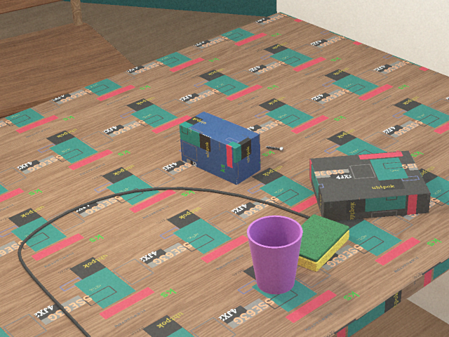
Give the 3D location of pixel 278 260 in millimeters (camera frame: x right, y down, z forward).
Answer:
(78, 131, 1328)

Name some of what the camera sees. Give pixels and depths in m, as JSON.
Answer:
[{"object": "cup", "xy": [278, 260], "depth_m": 1.328}]

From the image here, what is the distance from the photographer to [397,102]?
73.55 inches

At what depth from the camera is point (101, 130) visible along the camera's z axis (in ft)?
5.97

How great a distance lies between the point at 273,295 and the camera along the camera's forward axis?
137.1 cm

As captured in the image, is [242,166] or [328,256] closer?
[328,256]

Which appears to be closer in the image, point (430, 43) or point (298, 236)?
point (298, 236)

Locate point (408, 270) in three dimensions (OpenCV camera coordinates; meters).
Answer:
(0.279, 0.155, 1.408)

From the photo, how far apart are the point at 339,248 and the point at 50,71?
1267 mm

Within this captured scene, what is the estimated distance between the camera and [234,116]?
6.055 feet

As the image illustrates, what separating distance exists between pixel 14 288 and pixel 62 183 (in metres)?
0.29

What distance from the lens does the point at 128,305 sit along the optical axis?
1.36 meters

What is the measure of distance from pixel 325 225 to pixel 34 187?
53.3 cm

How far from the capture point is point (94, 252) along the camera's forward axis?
1479 millimetres

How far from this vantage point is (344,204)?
1.51 metres

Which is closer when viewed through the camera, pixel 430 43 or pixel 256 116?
pixel 256 116

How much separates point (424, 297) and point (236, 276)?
100.0 centimetres

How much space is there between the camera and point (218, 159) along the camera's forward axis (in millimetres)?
1633
